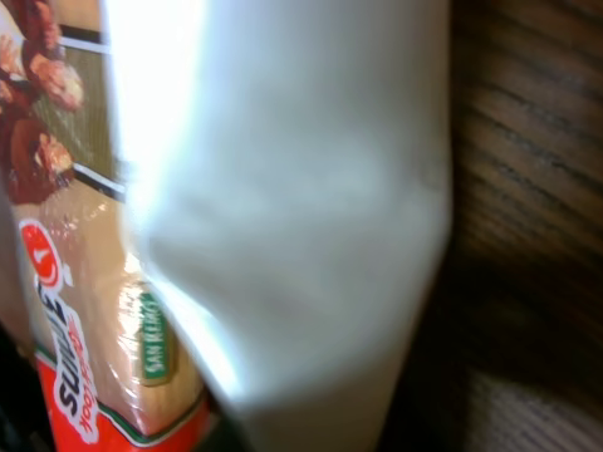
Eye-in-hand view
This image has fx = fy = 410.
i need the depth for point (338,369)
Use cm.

7.3cm

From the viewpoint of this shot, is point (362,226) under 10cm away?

yes

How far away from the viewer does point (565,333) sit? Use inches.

2.9in

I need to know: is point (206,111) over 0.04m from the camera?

yes

